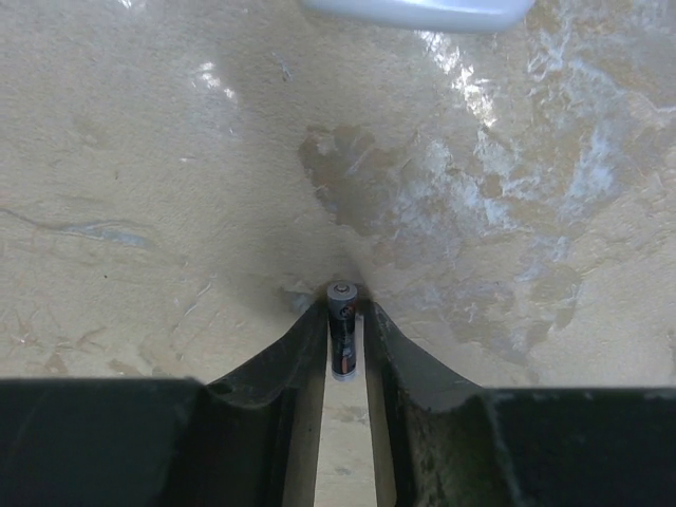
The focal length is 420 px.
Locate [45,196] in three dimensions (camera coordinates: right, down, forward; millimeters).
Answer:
(-86, -18, 117)

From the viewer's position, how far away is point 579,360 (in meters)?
0.179

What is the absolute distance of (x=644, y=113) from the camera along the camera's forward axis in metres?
0.117

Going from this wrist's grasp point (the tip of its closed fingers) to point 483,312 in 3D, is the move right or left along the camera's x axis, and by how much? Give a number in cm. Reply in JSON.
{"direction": "right", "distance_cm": 5.3}

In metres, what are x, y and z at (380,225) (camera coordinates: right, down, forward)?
(0.011, -0.011, 0.132)

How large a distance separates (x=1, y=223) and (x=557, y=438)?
150 mm

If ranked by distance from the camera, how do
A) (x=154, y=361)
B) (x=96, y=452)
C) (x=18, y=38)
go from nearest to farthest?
(x=96, y=452) → (x=18, y=38) → (x=154, y=361)

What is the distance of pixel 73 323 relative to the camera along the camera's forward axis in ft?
0.475

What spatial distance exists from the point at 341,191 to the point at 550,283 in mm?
87

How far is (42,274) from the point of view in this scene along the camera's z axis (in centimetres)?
13.2

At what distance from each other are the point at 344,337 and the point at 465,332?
0.049 meters

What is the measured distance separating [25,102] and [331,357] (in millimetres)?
124

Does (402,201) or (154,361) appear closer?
(402,201)

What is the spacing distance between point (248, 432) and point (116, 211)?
0.324 feet

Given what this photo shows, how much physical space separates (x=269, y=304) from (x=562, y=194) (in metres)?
0.103

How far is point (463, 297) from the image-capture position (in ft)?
0.499

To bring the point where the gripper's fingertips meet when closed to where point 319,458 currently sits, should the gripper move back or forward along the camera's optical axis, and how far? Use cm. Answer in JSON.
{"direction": "forward", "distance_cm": 5.8}

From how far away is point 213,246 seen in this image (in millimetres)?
131

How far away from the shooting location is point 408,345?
100mm

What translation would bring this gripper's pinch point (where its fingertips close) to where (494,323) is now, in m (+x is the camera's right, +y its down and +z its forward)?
(0.059, 0.007, 0.012)

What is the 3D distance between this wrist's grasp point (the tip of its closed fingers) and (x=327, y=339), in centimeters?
1.3

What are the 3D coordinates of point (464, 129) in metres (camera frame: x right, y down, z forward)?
(0.033, -0.036, 0.116)

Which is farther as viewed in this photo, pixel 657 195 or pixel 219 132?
pixel 657 195

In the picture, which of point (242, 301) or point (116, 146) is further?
point (242, 301)

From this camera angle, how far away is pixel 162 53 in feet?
0.324

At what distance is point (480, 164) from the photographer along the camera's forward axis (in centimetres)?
12.2

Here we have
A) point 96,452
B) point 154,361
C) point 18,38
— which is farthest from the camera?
point 154,361
